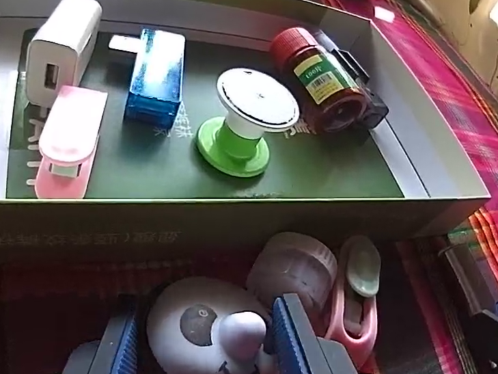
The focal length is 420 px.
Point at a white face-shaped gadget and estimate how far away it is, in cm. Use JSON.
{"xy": [206, 338], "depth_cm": 11.6}
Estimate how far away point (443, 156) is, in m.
0.206
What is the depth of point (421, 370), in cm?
14.9
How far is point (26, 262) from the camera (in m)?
0.123
